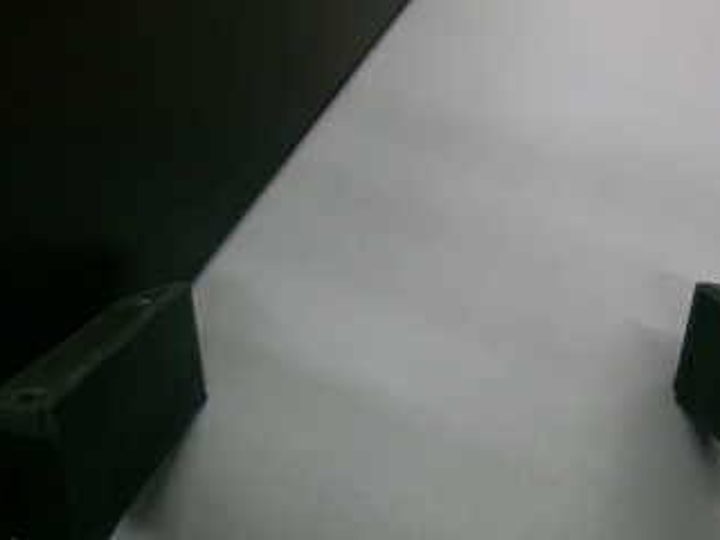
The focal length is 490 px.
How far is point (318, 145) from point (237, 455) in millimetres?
81

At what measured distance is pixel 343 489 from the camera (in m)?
0.097

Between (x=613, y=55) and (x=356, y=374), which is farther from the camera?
(x=613, y=55)

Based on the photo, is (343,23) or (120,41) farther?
(343,23)

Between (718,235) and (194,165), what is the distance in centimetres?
12.3

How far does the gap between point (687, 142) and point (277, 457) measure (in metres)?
0.130

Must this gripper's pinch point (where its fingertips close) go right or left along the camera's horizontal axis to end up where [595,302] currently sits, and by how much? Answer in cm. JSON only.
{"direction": "right", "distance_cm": 3.6}

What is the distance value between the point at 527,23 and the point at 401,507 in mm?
143

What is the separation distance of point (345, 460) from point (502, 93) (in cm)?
10.7

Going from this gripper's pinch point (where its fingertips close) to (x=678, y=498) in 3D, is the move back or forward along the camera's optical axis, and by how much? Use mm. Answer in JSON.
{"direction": "back", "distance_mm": 22}

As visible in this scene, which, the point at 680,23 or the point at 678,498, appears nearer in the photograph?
the point at 678,498

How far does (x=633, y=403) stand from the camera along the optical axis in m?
0.096

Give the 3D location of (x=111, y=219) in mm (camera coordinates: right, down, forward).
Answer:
(-43, -9, 89)

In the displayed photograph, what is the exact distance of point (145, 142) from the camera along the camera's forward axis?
89 mm

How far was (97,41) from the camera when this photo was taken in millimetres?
74

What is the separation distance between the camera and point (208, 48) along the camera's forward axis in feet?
0.306

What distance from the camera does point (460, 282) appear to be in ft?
0.373

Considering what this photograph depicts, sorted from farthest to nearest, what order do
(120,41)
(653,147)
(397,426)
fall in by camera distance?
(653,147), (397,426), (120,41)

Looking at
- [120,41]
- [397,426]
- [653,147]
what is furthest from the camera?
[653,147]

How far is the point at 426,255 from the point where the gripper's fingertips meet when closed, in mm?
12

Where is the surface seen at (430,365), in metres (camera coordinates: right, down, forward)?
(0.016, 0.021, 0.106)

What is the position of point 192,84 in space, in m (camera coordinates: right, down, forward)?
(-0.031, -0.035, 0.093)

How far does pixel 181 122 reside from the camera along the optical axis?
9.5 centimetres

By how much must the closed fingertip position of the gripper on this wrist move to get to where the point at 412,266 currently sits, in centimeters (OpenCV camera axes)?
(-0.5, -0.7, 0.5)

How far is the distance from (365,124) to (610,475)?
10.4cm

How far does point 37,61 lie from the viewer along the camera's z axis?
0.068m

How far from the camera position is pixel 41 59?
69mm
